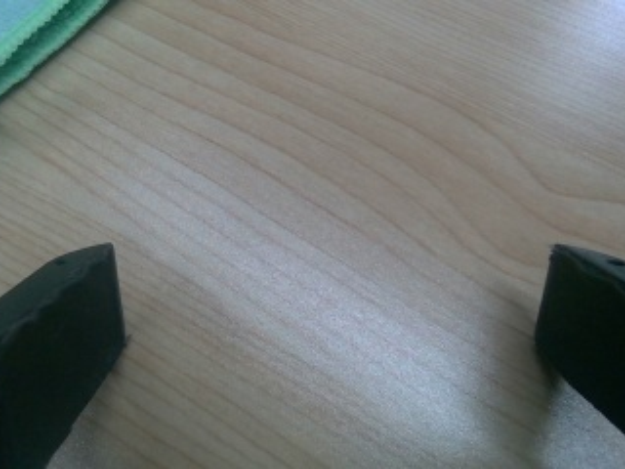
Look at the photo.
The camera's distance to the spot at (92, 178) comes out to 113 mm.
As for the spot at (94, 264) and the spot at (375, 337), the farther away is the spot at (375, 337).
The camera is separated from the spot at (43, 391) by 59 mm.
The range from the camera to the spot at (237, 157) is 118 mm.
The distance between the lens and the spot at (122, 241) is 105 mm.
